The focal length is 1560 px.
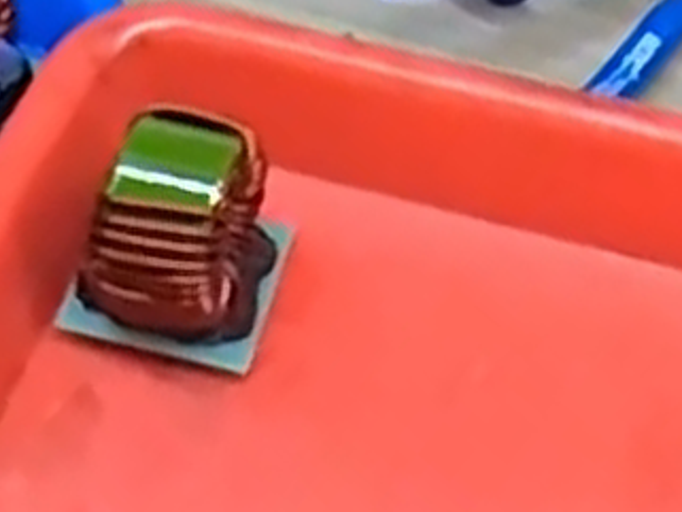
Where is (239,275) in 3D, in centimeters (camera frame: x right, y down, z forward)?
(-2.4, 0.5, 37.0)

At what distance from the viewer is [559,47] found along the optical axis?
457mm

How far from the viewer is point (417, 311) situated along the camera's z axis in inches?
15.04

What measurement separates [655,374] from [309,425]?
0.269 ft

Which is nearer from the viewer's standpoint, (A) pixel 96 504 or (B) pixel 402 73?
(A) pixel 96 504

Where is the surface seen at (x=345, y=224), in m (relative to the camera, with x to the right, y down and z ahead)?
(0.001, -0.008, 0.395)

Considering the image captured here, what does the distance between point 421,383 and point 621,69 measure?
108 mm

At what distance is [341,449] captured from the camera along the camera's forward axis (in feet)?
1.18

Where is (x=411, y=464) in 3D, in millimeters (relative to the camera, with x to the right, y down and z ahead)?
(15, 46, 357)

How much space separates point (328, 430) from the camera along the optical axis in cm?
36.1

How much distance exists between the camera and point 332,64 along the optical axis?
1.279 feet

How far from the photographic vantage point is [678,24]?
43.6cm

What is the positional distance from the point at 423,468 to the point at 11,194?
11.3 cm

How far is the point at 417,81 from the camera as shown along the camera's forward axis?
38.6 cm

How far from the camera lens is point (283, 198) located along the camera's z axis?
39.4 cm

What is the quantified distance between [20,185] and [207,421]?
0.07m

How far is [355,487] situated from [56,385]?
0.07 metres

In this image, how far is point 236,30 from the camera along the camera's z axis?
15.52 inches

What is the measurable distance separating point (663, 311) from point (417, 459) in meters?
0.07
